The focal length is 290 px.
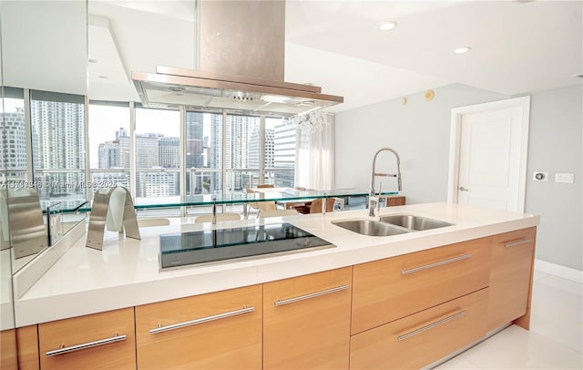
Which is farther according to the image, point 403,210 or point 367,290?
point 403,210

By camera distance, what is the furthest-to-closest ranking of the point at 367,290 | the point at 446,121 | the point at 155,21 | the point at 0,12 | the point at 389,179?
the point at 389,179
the point at 446,121
the point at 155,21
the point at 367,290
the point at 0,12

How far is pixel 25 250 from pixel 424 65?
9.94 feet

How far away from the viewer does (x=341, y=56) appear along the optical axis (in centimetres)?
328

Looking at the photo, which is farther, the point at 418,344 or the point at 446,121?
the point at 446,121

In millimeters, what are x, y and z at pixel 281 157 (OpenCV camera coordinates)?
(-261, -693, 7133)

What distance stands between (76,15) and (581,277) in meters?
4.80

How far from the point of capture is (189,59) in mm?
3436

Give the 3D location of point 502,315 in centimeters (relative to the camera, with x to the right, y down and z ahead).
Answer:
(146, 90, 197)

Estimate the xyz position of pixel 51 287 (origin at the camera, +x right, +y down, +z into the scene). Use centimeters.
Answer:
(-71, 30, 85)

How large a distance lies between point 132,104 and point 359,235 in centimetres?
618

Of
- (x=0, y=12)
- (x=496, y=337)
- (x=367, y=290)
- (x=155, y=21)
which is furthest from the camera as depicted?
(x=155, y=21)

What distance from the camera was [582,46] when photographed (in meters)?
2.12

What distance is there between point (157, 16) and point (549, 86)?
408 centimetres

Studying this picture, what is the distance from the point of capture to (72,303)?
82cm

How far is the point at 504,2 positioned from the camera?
163 cm

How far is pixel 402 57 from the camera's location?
2506mm

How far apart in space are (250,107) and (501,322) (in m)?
2.24

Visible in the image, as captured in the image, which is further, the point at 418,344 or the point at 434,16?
the point at 434,16

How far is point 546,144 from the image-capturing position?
131 inches

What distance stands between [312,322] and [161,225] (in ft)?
3.74

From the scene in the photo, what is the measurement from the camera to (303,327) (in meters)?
1.19

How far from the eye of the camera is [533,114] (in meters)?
3.44
